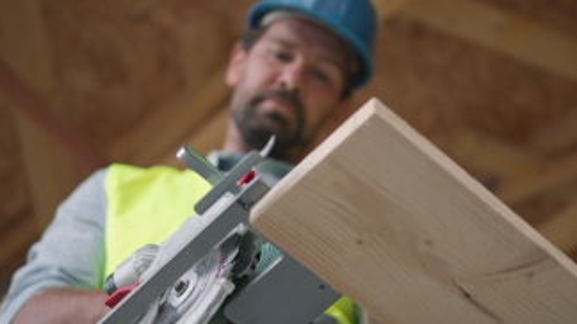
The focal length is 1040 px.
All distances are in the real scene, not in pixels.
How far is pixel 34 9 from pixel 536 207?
1.70 meters

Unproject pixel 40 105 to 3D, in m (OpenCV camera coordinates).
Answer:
(-0.75, -0.17, 3.13)

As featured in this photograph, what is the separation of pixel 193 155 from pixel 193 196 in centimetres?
84

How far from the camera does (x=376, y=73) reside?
10.6ft

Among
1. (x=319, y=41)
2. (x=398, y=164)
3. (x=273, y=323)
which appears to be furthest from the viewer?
(x=319, y=41)

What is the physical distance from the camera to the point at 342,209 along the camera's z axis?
98 centimetres

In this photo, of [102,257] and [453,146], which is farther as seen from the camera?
[453,146]

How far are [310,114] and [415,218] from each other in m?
1.52

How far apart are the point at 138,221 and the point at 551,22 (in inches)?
62.8

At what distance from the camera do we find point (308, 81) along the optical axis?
252 centimetres

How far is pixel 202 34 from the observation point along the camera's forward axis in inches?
125

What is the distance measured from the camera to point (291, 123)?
8.08ft

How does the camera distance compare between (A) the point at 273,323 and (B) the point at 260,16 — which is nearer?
(A) the point at 273,323

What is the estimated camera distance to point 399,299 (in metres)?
1.03

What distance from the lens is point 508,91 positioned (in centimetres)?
327

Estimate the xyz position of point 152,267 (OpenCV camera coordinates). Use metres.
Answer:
(-0.16, 0.13, 1.25)

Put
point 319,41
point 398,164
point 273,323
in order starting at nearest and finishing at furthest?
1. point 398,164
2. point 273,323
3. point 319,41

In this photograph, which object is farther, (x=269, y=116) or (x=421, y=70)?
(x=421, y=70)

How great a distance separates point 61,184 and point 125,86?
36 cm

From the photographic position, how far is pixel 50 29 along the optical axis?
313cm

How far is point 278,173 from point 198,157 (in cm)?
105

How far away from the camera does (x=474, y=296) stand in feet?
3.34

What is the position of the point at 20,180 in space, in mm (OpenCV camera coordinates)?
(-842, 59, 3271)
